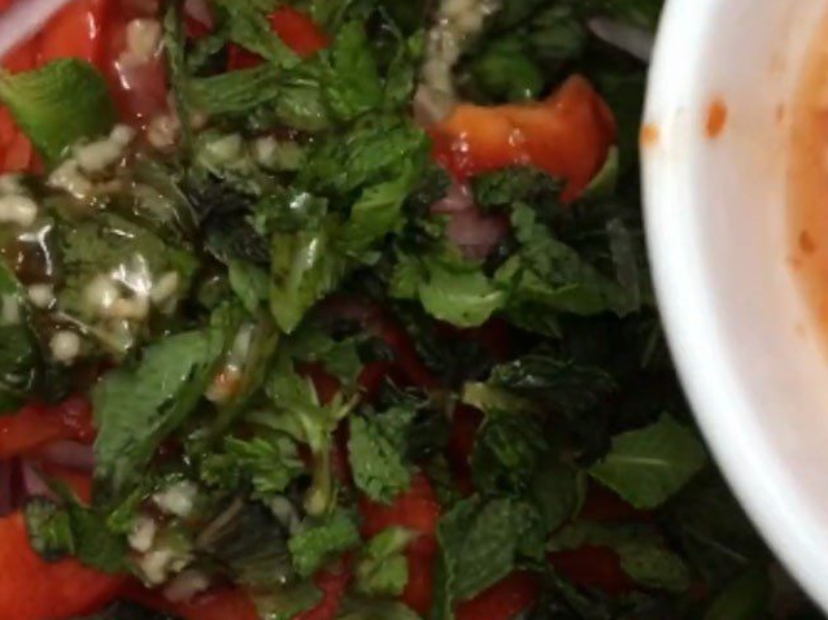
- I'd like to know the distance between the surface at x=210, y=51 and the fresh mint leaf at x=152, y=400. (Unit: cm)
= 7.4
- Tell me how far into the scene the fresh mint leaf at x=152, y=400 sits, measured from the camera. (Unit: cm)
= 46.3
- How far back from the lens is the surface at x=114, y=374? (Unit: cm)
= 46.7
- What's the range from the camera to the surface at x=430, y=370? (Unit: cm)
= 49.3
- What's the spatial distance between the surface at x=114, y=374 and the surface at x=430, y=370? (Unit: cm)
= 6.5
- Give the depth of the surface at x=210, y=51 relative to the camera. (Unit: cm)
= 49.1
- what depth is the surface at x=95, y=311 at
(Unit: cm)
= 46.9
